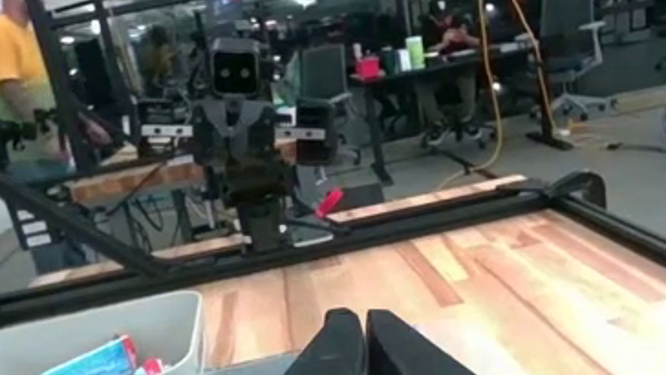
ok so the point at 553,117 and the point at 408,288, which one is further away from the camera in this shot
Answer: point at 553,117
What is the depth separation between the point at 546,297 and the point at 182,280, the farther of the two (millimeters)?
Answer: 193
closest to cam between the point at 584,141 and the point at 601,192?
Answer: point at 601,192
